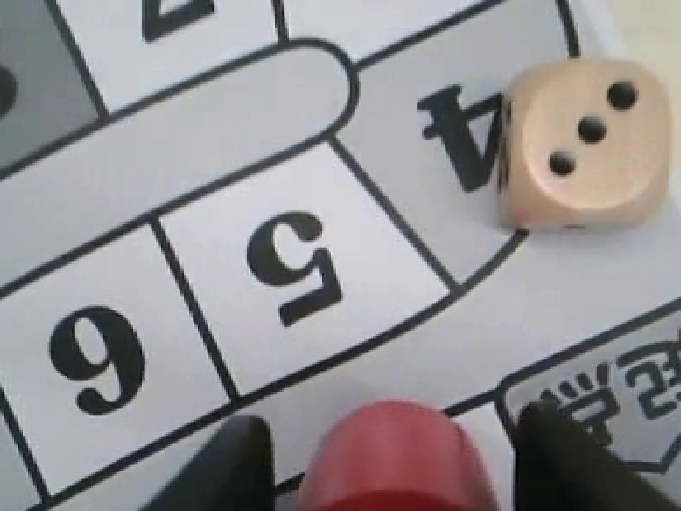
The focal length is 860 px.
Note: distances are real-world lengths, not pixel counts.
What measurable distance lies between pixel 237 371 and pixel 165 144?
0.176ft

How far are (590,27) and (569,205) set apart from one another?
0.052m

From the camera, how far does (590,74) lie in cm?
16.2

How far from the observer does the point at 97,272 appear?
196mm

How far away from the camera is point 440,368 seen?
0.627 feet

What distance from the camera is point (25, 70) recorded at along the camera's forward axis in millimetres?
198

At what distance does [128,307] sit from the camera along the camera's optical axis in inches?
7.70

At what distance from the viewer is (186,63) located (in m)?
0.196

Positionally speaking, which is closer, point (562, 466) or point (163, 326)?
point (562, 466)

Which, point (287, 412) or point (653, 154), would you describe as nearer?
point (653, 154)

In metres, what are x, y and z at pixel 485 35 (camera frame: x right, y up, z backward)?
(0.032, 0.049, -0.193)

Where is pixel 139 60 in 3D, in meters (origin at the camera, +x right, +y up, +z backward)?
(-0.045, 0.044, -0.197)

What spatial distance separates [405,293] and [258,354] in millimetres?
36

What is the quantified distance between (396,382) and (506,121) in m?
0.062

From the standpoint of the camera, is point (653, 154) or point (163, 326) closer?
point (653, 154)

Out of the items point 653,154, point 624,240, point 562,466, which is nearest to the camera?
point 562,466

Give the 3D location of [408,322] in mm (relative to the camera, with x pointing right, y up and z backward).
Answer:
(15, -15, -192)

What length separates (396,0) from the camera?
0.194 m

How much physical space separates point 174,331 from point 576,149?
9.6 cm

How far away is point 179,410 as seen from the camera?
194 millimetres

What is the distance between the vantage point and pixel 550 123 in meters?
0.162

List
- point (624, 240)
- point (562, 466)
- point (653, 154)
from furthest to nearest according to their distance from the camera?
point (624, 240) > point (653, 154) > point (562, 466)

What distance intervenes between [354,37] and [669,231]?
0.082 metres
